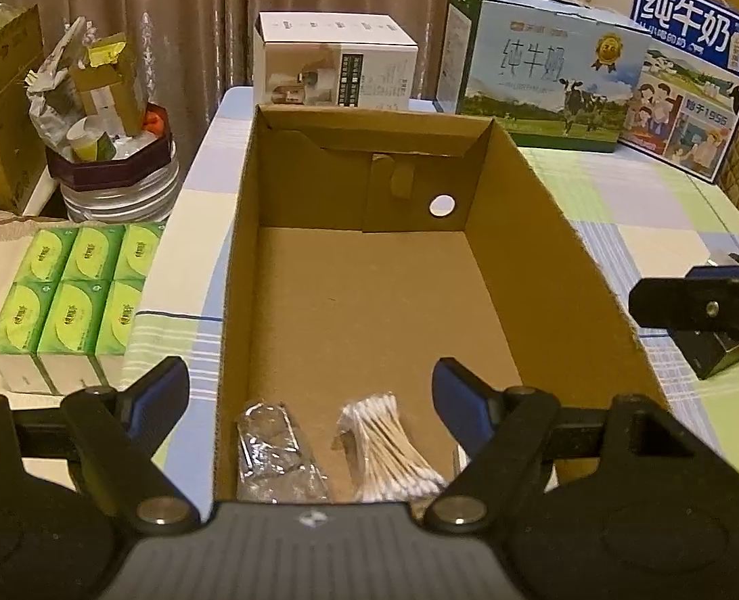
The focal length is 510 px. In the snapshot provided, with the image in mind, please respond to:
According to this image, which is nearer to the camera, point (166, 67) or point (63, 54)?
point (63, 54)

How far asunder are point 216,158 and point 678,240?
587mm

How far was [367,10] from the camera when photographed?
1.378 meters

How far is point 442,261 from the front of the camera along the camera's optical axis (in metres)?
0.474

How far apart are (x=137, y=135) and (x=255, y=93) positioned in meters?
0.559

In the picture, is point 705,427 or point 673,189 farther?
point 673,189

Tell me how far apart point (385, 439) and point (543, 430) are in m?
0.237

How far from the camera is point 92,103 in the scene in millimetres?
880

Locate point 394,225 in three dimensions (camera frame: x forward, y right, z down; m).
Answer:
(0.488, 0.024, -0.072)

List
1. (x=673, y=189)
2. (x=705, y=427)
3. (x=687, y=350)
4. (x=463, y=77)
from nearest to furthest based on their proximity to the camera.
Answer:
(x=705, y=427), (x=687, y=350), (x=463, y=77), (x=673, y=189)

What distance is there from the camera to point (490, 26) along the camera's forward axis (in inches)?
20.89

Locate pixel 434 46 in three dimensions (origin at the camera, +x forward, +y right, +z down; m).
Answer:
(1.422, 0.220, -0.779)

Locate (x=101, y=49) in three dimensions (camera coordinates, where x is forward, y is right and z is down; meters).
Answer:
(0.884, -0.577, -0.539)

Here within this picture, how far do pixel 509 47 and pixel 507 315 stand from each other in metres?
0.356

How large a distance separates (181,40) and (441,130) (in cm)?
134.4

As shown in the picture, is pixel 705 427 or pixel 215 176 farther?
pixel 215 176

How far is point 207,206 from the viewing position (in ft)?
1.605

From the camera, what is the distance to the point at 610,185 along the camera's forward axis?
626mm

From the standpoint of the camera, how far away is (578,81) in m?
0.599

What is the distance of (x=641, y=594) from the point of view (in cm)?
4.5

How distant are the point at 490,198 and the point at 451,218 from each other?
62 mm

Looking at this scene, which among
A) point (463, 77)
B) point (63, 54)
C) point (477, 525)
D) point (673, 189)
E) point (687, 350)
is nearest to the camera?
point (477, 525)

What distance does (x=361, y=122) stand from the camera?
404 mm
